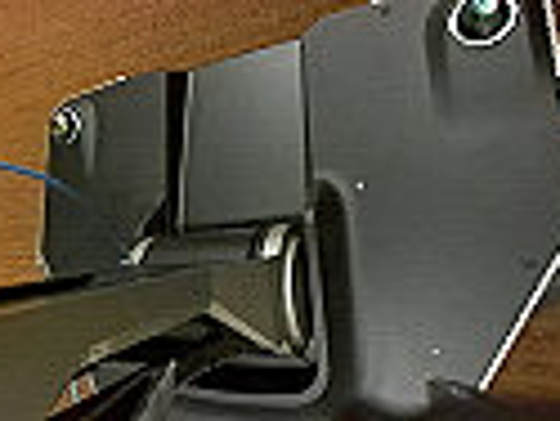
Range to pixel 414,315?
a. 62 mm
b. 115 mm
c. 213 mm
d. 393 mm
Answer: d. 393 mm
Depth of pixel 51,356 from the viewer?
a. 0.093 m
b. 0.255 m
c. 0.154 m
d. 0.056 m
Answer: c. 0.154 m
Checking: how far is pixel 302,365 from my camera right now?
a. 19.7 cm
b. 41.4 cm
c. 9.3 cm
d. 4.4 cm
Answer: b. 41.4 cm
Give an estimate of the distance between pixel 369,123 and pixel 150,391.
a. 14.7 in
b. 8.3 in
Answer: a. 14.7 in
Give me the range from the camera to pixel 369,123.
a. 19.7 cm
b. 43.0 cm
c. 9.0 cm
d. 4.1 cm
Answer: b. 43.0 cm
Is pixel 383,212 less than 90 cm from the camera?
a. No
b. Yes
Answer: b. Yes
